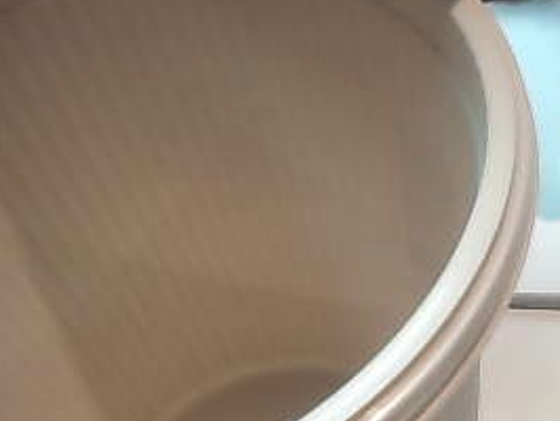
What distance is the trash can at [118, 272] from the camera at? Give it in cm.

Depth: 43.6 cm.

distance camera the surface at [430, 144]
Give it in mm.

It's roughly 323 mm from the lens.

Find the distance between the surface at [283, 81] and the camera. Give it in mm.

It's 372 mm away.

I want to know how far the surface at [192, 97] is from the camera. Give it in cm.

39.1 cm.

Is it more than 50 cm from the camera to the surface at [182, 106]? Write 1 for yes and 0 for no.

0

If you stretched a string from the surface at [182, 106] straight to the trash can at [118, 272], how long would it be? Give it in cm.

Roughly 8.9 cm.

